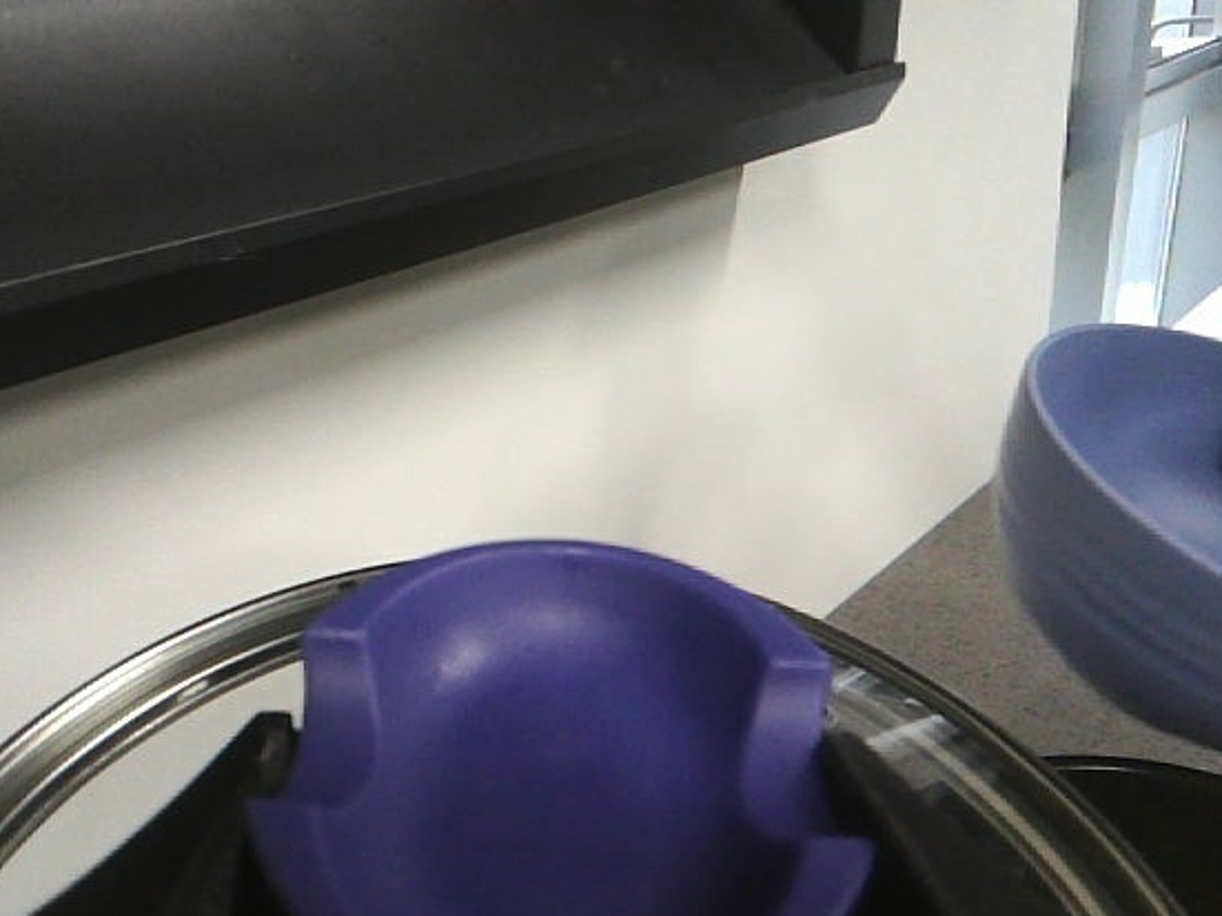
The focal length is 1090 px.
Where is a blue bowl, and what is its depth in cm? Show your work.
Location: (548, 826)
Edge pixels: (304, 714), (862, 885)
Apparent span = sqrt((862 - 304)**2 + (885 - 714)**2) = 584 px
Actual span ~ 5.6 cm
Depth = focal length * actual span / apparent span = 1090 * 5.6 / 584 = 10.5 cm
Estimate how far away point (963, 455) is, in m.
0.78
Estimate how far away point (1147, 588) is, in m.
0.26
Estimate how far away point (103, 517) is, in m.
0.32
